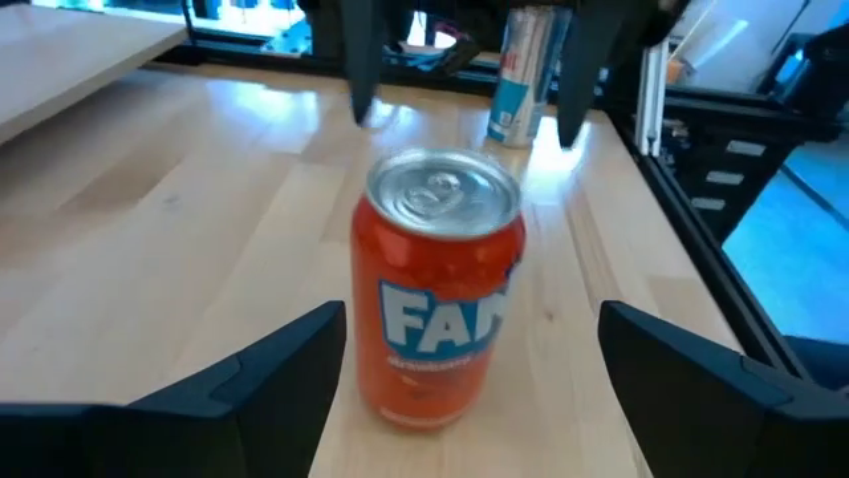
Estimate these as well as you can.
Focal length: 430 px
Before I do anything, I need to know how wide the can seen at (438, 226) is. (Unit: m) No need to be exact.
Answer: 0.05
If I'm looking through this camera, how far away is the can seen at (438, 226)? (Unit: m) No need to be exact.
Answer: 0.13
